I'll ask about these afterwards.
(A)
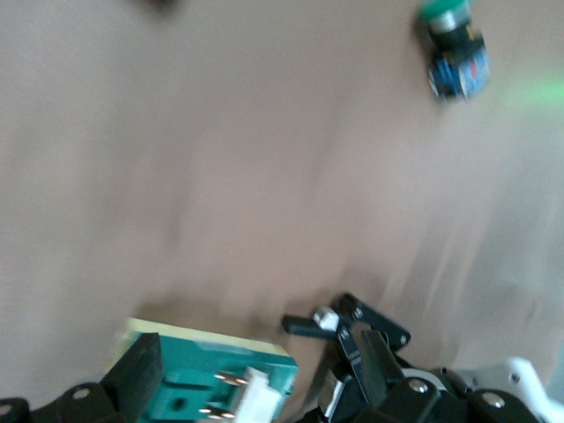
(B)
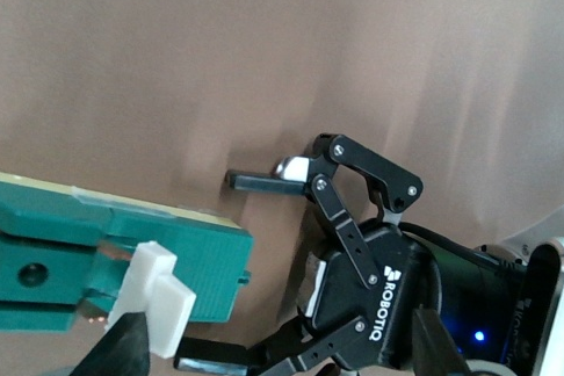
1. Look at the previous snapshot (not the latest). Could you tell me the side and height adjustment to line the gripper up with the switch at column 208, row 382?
I'd say 0.032 m to the left and 0.041 m down.
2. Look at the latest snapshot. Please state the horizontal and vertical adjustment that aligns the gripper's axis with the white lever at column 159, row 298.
Go 0.039 m to the left and 0.014 m up.
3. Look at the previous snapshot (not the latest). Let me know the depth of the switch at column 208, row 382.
Close to 0.194 m.
